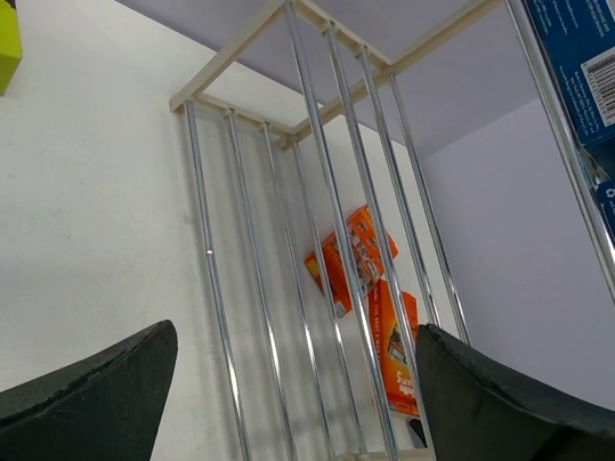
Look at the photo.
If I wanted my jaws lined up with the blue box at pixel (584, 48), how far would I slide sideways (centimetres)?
14.9 cm right.
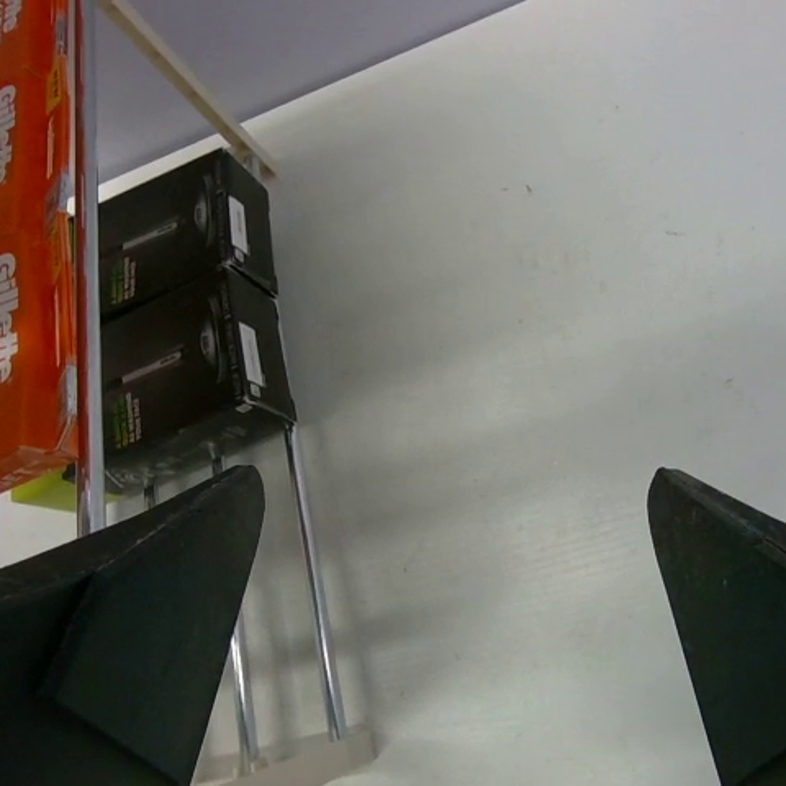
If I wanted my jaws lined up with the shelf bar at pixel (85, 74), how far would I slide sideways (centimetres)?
18.0 cm left.
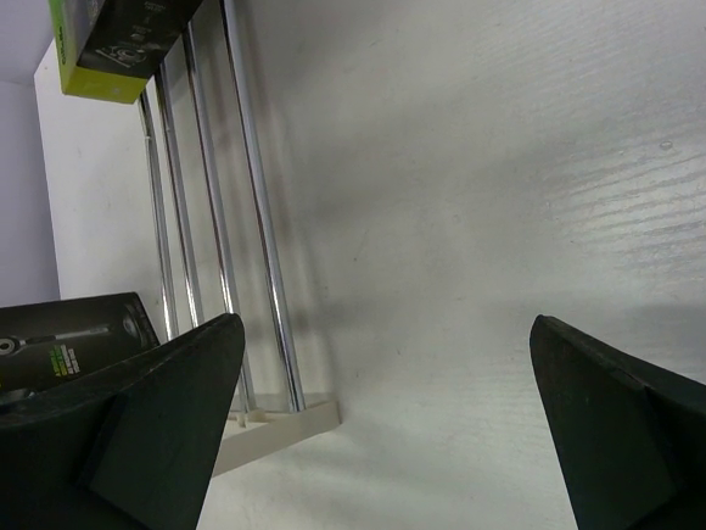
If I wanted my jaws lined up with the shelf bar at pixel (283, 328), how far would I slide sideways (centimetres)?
6.0 cm left.
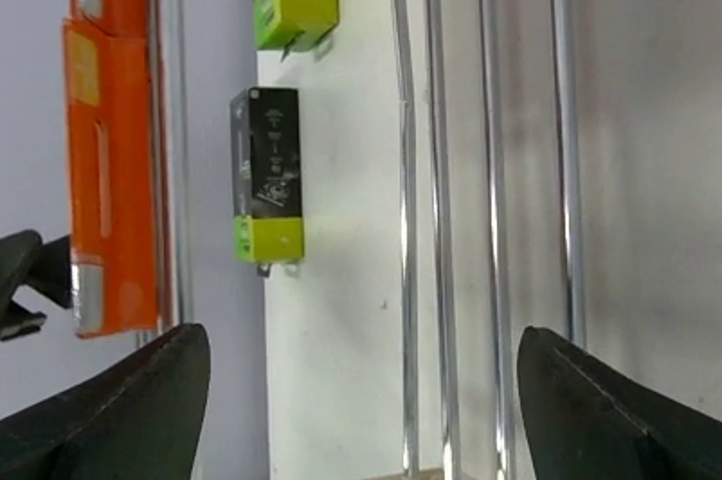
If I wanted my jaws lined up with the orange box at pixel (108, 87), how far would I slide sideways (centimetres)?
7.9 cm left.
